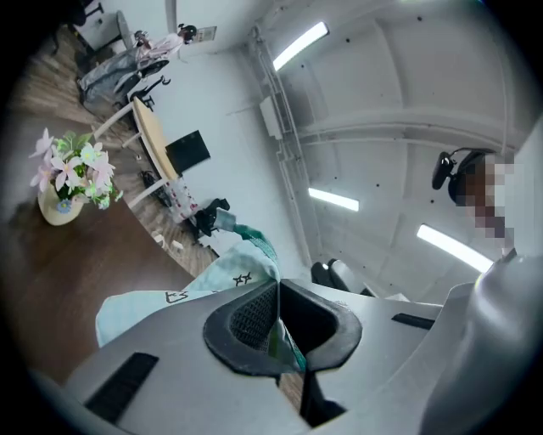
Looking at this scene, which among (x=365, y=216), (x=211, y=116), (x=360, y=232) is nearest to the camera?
(x=211, y=116)

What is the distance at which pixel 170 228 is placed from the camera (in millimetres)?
1893

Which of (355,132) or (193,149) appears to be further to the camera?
(355,132)

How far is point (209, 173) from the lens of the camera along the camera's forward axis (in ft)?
8.884

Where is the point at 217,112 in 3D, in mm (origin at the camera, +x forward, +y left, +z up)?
(2291, 1320, 2379)

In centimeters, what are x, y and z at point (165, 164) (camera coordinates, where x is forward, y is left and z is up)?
(102.6, 113.9, 54.6)

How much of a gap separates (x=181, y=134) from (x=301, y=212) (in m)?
3.894

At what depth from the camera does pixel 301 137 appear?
8.836ft

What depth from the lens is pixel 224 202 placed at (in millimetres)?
2911

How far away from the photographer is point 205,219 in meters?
2.505

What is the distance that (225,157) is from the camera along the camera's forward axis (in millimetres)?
2765

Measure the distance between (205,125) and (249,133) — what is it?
1.037 m

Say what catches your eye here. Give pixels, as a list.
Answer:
- light teal fabric pencil pouch (169,296)

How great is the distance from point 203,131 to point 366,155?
3420mm

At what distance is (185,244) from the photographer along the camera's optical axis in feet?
6.991

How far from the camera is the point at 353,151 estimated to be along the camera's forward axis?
2181mm

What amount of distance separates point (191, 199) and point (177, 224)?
0.605 m
